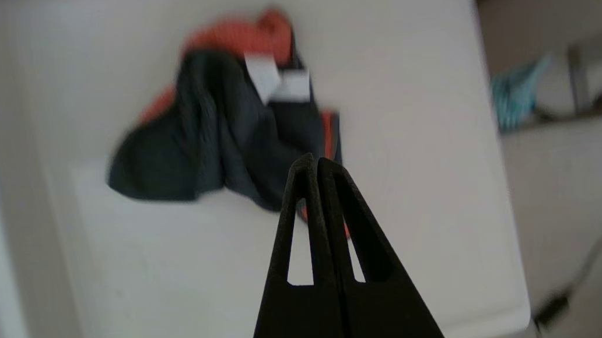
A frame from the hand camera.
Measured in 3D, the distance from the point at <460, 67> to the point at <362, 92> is 86mm.
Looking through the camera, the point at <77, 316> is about 293mm away.
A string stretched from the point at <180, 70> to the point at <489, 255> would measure 293mm.
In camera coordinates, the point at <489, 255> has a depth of 323mm.
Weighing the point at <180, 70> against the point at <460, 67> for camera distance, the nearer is the point at <180, 70>.
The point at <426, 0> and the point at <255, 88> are 164mm apart.
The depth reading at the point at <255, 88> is 279mm.
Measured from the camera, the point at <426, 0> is 317mm away.
